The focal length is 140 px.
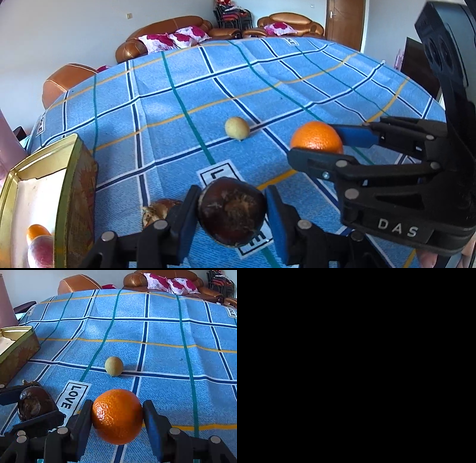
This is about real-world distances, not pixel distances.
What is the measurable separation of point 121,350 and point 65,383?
0.111 metres

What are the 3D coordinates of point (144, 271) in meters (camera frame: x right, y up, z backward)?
(0.483, 1.769, -2.183)

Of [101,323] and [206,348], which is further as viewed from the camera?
[101,323]

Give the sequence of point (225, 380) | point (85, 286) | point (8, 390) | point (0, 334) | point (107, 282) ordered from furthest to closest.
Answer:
1. point (107, 282)
2. point (85, 286)
3. point (0, 334)
4. point (225, 380)
5. point (8, 390)

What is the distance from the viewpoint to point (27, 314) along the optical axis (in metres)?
0.398

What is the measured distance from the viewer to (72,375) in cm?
20.8

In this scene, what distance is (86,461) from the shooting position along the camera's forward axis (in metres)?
0.114

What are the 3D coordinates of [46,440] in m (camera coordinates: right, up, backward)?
(-0.040, -0.041, -0.064)

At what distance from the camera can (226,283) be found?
225.0cm

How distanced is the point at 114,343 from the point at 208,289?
3.447 metres

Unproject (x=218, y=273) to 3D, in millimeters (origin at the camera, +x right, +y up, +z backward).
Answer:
(2524, 2319, -2315)

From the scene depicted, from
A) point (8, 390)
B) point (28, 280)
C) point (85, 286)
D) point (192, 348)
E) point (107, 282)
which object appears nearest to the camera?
point (8, 390)

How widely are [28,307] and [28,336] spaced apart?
180.8cm

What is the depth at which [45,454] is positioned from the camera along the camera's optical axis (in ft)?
0.176

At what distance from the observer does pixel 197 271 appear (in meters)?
2.670

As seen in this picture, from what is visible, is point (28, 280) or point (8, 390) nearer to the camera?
point (8, 390)

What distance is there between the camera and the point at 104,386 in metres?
0.188

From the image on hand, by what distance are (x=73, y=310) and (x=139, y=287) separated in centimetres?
213.6

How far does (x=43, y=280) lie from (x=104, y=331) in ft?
7.718

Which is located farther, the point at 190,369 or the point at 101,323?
the point at 101,323

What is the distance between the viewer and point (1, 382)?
187 millimetres

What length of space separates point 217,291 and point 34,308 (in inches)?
151.84

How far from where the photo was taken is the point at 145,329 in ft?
0.944
